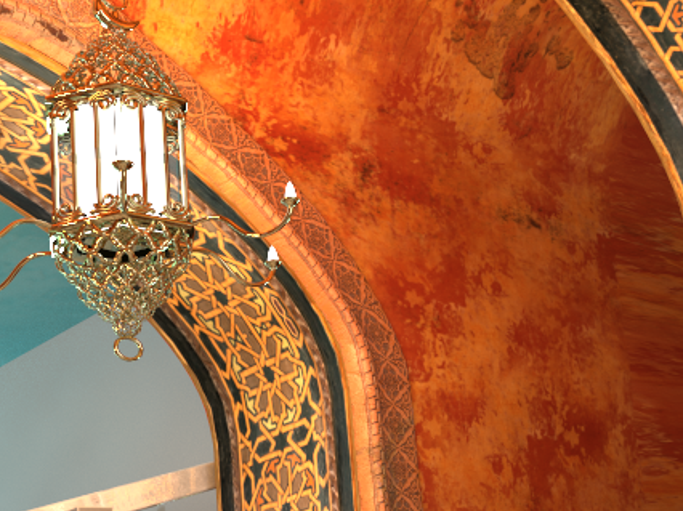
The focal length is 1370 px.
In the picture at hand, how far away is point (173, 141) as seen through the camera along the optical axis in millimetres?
4958

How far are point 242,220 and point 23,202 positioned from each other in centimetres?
117

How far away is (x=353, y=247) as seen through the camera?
6.86 metres

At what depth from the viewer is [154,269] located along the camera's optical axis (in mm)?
4803

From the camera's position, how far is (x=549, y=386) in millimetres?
7422

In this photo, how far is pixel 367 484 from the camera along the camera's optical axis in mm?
6380

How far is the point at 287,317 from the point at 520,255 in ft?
4.94

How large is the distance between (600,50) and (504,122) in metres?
2.65

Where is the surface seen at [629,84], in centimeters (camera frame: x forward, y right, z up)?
(507, 106, 65)

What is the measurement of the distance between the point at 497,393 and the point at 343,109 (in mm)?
1659

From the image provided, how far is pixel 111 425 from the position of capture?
9.41 meters

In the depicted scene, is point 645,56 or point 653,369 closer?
point 645,56

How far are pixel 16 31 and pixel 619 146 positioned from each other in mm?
3712

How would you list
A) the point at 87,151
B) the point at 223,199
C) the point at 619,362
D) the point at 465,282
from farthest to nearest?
the point at 619,362 → the point at 465,282 → the point at 223,199 → the point at 87,151

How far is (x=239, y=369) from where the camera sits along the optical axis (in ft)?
23.5

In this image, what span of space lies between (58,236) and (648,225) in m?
4.59

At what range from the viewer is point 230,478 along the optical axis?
7.23 metres

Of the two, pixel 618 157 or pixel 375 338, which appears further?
pixel 618 157

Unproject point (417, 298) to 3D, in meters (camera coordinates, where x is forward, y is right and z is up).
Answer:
(7.02, 0.39, -0.22)

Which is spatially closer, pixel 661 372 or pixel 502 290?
pixel 502 290

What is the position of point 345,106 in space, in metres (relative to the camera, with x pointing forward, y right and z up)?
(7.07, 0.03, 0.74)

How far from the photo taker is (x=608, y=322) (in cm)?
792

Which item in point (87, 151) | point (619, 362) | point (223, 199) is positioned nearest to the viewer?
point (87, 151)
